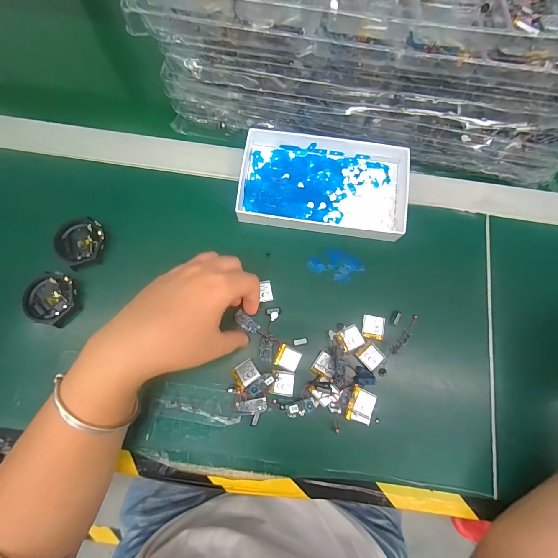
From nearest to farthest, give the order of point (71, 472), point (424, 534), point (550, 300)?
point (71, 472) → point (550, 300) → point (424, 534)

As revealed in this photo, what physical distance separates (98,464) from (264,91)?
366mm

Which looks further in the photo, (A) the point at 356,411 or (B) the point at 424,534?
(B) the point at 424,534

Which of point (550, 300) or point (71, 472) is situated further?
point (550, 300)

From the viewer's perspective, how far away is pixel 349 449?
0.908ft

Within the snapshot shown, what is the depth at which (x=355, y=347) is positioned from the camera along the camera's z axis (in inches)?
11.69

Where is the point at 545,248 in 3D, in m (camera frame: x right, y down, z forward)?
(0.323, -0.037, 0.365)

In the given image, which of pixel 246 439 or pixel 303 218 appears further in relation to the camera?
pixel 303 218

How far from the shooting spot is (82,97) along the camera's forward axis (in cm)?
68.6

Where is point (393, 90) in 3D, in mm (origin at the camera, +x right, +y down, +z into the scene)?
(112, -184, 293)

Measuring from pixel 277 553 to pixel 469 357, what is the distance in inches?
10.31

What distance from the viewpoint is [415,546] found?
0.880 metres

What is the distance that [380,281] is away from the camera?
31.8 centimetres

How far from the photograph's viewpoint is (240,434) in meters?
0.280

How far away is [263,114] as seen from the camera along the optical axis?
0.335 meters

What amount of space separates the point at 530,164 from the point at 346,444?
35.4 centimetres

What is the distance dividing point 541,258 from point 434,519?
882 mm

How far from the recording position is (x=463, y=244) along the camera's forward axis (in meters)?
0.328

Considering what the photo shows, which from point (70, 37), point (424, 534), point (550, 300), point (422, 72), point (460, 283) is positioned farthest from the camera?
point (424, 534)

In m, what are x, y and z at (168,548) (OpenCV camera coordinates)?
(-0.109, 0.264, 0.296)

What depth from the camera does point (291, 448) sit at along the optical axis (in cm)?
27.8

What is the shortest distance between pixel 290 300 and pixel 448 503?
23.1 cm

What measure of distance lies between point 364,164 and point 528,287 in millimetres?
263
